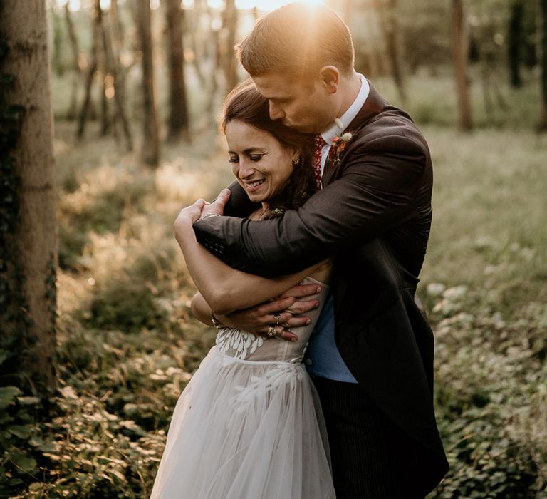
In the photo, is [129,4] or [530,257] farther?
[129,4]

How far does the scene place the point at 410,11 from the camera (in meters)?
31.5

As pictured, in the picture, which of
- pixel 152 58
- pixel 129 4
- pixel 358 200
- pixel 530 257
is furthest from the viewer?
pixel 129 4

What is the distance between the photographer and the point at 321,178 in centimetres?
244

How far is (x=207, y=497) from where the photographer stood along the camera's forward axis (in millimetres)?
2432

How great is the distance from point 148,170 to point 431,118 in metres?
15.9

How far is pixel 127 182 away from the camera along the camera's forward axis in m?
11.7

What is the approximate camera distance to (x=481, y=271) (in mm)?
7051

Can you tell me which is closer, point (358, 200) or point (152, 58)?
point (358, 200)

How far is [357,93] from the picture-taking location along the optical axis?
2.38 m

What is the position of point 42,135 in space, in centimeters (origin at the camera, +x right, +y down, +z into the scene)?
(-139, -69, 377)

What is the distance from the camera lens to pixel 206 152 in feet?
55.8

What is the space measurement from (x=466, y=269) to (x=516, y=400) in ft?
10.3

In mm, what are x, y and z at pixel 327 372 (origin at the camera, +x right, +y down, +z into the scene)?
(217, 495, 2529)

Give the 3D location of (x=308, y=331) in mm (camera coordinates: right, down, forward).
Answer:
(140, 328, 2500)

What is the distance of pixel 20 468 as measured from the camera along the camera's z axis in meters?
3.14

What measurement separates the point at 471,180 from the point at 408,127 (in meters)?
11.0

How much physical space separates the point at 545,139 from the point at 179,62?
1077 cm

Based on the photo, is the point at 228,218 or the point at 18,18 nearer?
the point at 228,218

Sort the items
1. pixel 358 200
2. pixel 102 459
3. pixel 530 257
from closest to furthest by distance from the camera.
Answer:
pixel 358 200 < pixel 102 459 < pixel 530 257

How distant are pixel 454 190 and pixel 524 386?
25.1 feet

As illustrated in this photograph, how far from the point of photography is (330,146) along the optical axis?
2.42 m

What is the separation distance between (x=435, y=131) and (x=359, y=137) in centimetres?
2129
